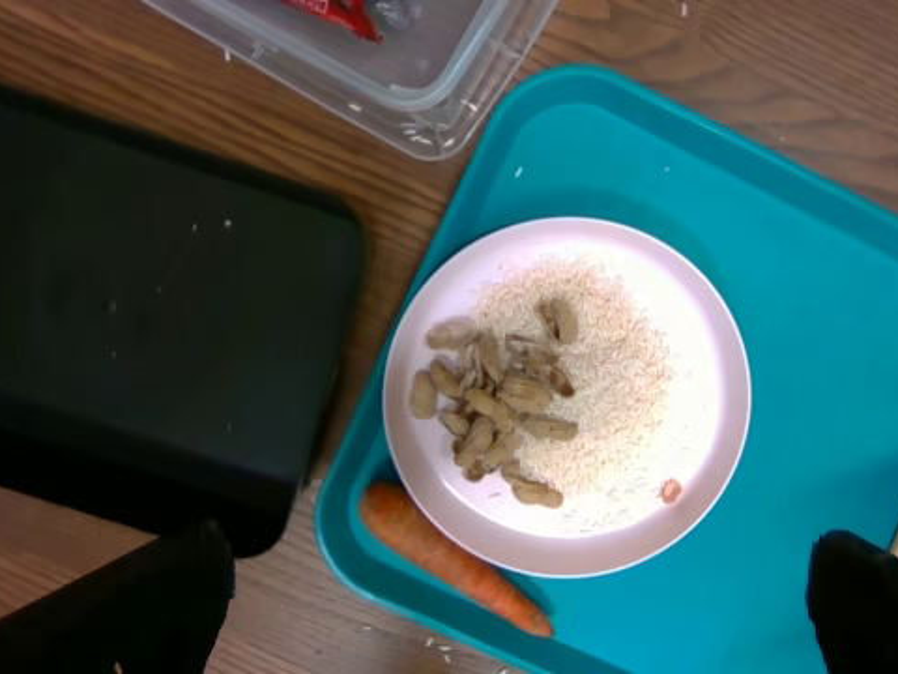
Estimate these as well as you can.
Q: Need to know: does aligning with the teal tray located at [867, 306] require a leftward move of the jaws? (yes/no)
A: no
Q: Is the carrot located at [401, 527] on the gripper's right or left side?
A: left
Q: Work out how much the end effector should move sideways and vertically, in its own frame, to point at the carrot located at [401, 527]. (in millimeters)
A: 61 to the left, 152 down
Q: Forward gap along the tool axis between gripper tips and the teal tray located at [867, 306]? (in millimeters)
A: 226
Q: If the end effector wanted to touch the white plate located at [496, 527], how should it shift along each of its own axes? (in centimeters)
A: 1.3 to the left, 16.5 down, 18.1 forward
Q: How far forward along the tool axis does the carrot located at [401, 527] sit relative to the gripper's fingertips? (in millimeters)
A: 167
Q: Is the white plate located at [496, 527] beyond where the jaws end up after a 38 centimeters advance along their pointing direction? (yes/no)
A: no
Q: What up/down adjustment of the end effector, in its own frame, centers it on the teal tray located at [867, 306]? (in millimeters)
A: 54 down
